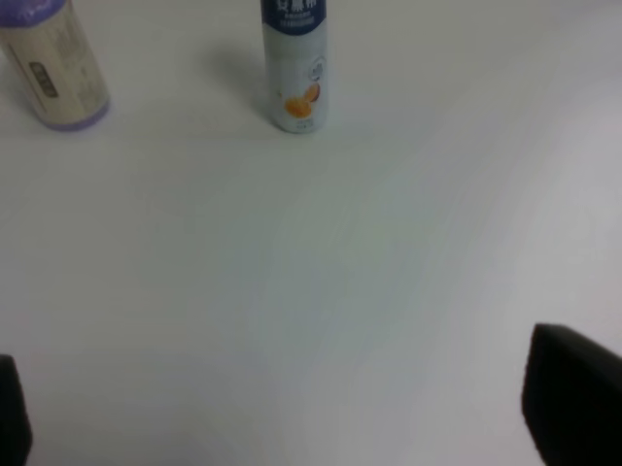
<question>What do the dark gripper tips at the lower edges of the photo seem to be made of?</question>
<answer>Black plastic or rubber</answer>
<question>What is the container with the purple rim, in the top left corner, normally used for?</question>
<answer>It is normally used for holding a product such as a drink or food.</answer>
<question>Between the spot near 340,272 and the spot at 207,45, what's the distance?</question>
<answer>Around 0.275 m</answer>
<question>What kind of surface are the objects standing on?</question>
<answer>A smooth, pale, plain tabletop</answer>
